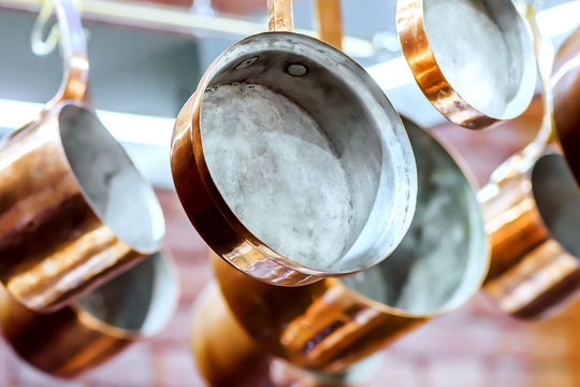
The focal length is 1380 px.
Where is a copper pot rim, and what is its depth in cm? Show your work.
Location: (225, 205)
Opposite edges: (216, 59), (360, 270)
Span in the image = √((360 - 216)² + (270 - 59)²) = 255 px
Physical span ≈ 17.0 cm
Distance = focal length · physical span / span in the image = 1380 · 17.0 / 255 = 92.0 cm
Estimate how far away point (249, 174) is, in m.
0.972
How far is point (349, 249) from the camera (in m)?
0.986
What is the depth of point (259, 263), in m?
0.928
